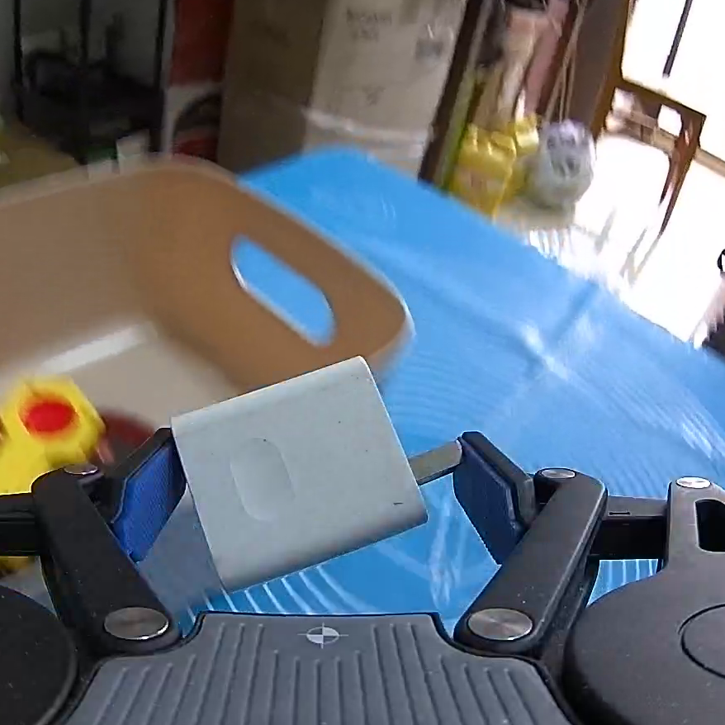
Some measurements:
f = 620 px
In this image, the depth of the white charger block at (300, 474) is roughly 0.12 m.
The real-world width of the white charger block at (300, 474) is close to 0.04 m.
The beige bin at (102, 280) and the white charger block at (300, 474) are 0.29 m apart.
